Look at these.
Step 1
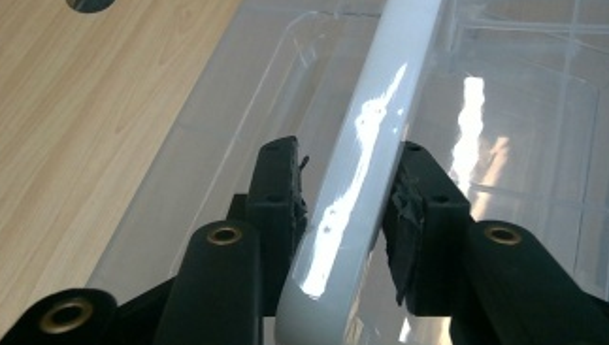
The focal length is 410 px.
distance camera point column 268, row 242 That's 8.4 centimetres.
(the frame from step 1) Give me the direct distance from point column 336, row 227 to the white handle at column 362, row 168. Straight line: 1.5 centimetres.
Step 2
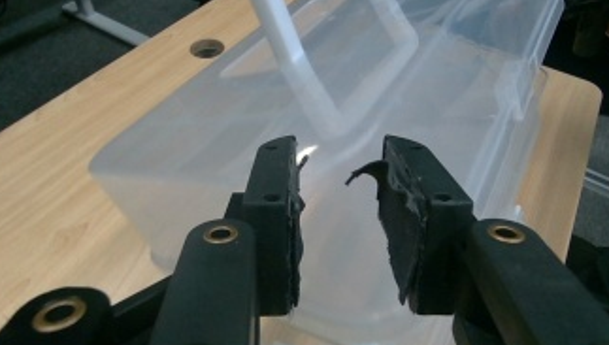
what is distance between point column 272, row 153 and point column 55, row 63 Approximately 181.9 centimetres.
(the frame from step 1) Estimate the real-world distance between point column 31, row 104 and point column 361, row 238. roughly 37.7 centimetres
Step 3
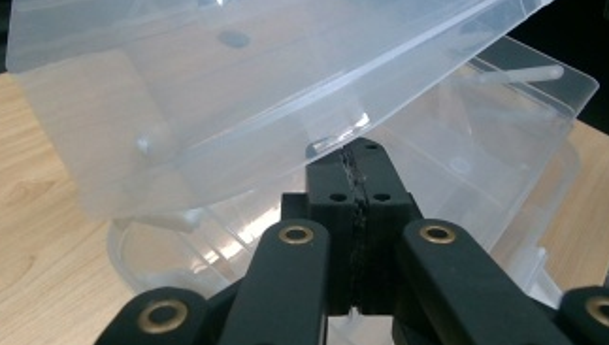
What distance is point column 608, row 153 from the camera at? It's about 50.8 centimetres away.
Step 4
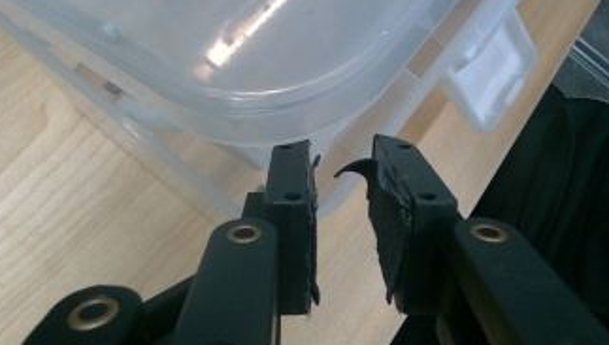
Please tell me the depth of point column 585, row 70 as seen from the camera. Close to 116.3 centimetres.
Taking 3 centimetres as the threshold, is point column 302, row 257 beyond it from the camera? Yep.
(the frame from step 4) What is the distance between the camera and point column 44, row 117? Roughly 25.0 centimetres.
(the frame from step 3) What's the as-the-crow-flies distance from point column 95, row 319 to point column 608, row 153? The distance is about 59.0 centimetres.
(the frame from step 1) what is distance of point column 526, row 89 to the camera The camera is 38.6 centimetres from point column 526, row 89.
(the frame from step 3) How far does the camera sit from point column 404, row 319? Its depth is about 7.9 centimetres.
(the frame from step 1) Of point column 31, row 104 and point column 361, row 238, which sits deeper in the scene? Point column 31, row 104 is deeper.
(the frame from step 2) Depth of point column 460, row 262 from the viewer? Around 8.1 centimetres.
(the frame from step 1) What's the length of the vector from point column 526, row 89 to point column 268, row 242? Roughly 38.5 centimetres in a straight line.
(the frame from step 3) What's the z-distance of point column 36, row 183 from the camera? That's 35.7 centimetres.
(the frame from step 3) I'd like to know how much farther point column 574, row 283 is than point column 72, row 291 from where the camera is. My estimate is 6.5 centimetres.
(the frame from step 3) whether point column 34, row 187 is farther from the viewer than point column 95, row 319 Yep.
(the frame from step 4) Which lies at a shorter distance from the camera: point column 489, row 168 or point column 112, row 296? Point column 112, row 296 is in front.
